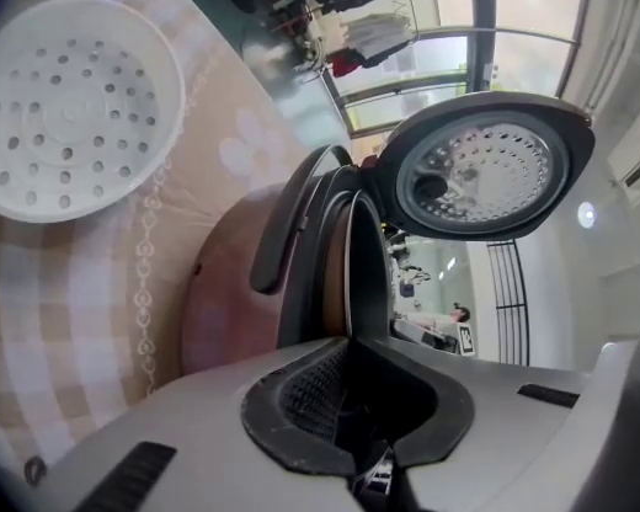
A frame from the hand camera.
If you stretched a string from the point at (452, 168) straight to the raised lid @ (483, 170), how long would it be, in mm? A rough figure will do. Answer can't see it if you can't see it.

40

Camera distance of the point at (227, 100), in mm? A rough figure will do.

232

